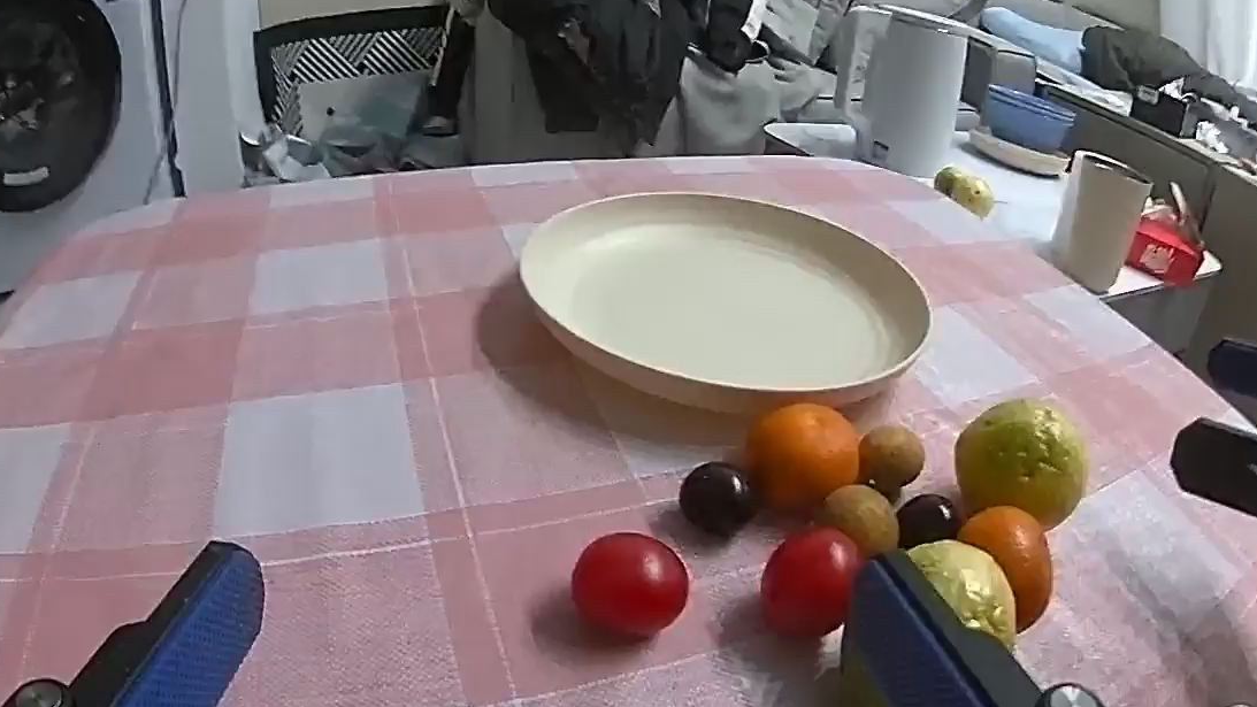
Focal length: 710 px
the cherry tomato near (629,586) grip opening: 3 centimeters
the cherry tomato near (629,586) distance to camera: 19 centimeters
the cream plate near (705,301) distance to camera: 36 centimeters
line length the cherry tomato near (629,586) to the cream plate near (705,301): 20 centimeters
